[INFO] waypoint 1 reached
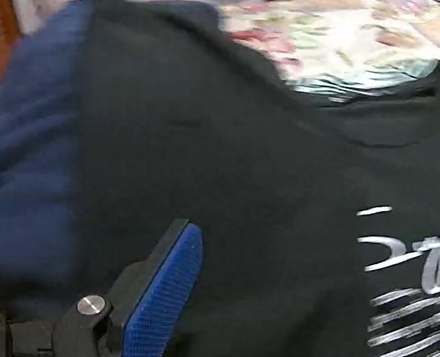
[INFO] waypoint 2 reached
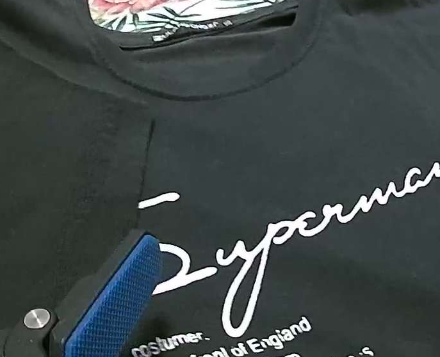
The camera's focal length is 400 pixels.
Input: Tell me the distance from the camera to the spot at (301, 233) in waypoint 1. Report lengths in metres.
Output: 0.190 m
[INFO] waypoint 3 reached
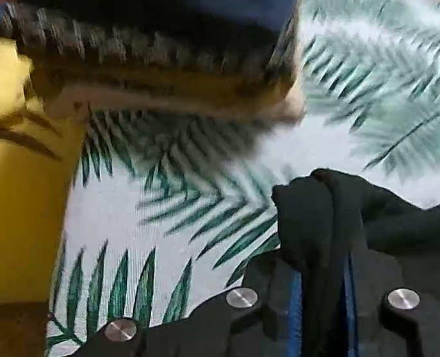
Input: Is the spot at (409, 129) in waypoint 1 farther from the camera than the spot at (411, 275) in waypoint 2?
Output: Yes
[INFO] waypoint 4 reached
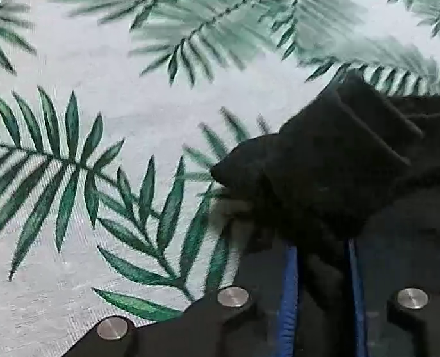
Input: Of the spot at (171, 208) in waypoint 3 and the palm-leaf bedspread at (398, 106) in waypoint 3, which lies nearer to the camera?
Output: The spot at (171, 208) in waypoint 3
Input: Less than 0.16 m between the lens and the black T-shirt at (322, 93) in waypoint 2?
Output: No
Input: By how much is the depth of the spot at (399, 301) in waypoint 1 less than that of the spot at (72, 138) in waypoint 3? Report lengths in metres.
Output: 0.215 m
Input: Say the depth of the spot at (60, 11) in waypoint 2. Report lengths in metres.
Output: 0.206 m
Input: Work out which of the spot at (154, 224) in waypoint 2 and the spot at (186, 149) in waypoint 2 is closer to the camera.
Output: The spot at (154, 224) in waypoint 2
